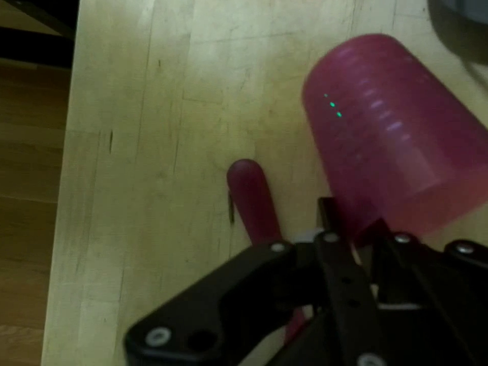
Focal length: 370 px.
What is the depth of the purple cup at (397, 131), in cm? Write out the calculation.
True size ≈ 6.1 cm
Edge pixels: (325, 172), (457, 99)
Size in the image = √((457 - 325)² + (172 - 99)²) = 151 px
Depth = focal length × true size / size in the image = 370 × 6.1 / 151 = 14.9 cm
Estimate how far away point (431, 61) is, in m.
0.217
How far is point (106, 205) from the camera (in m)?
0.223
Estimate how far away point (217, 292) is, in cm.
9.8
